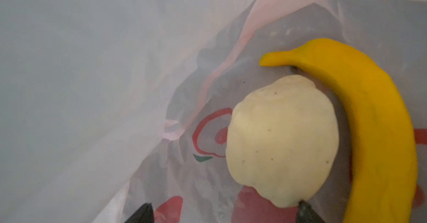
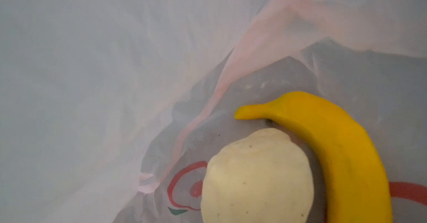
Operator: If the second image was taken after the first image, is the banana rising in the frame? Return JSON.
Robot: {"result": "no"}
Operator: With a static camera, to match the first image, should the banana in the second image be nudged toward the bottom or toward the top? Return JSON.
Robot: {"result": "toward the top"}
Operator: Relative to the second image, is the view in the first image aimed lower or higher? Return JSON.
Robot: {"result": "lower"}
